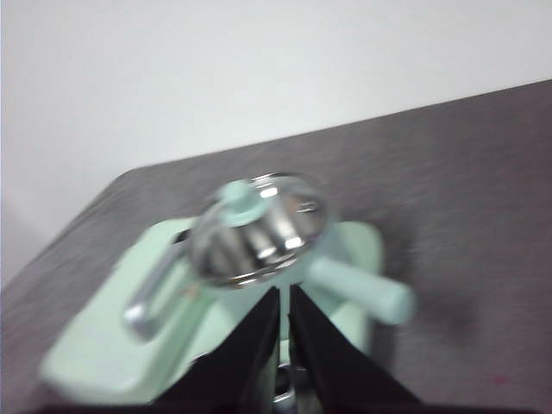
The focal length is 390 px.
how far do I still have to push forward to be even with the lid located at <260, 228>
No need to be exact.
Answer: approx. 23 centimetres
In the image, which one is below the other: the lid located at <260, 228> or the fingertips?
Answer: the fingertips
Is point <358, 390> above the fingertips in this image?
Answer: no
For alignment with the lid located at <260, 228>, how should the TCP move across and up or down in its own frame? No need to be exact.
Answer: left: 2 centimetres / down: 8 centimetres
